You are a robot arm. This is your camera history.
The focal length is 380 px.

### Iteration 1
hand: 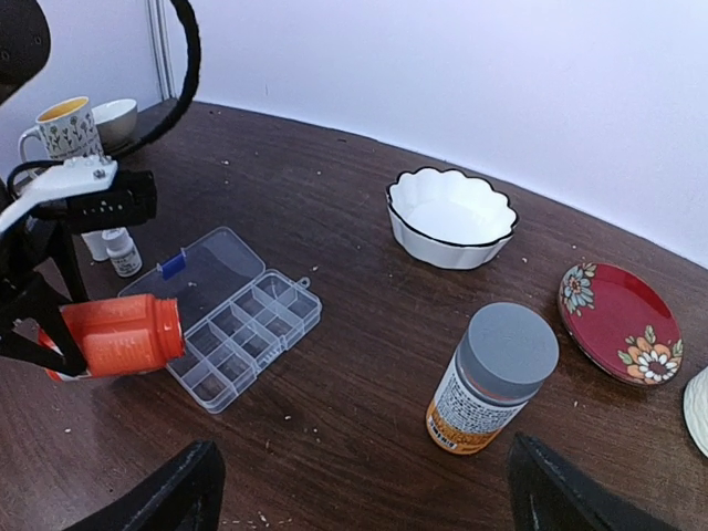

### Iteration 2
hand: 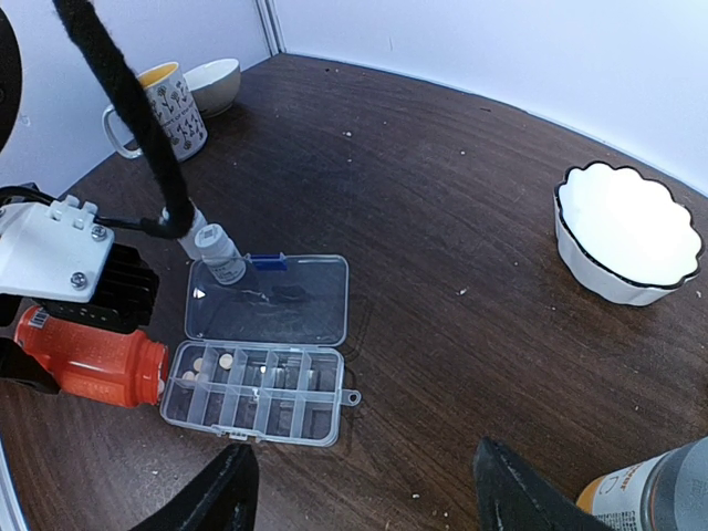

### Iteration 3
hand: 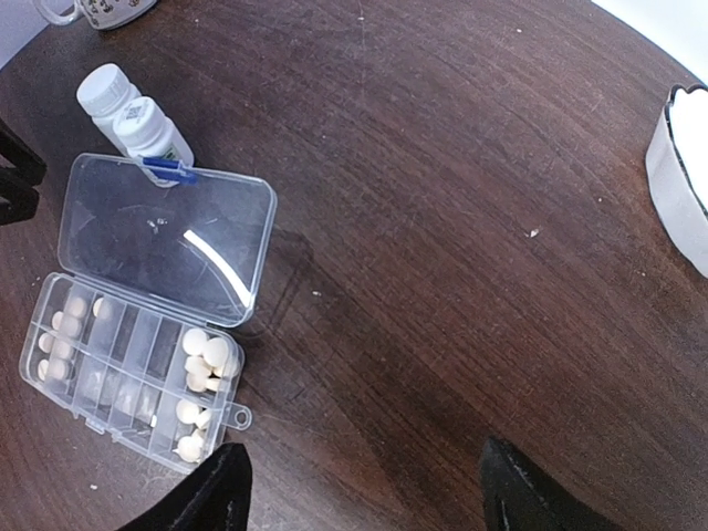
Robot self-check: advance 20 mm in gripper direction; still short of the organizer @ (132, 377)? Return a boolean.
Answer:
true
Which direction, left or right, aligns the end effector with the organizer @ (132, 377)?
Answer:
Left, that's it.
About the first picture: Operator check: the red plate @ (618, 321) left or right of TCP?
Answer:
Right.
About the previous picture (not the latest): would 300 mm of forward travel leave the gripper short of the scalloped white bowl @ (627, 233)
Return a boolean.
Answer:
false
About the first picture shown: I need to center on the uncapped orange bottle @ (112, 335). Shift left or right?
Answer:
Left.
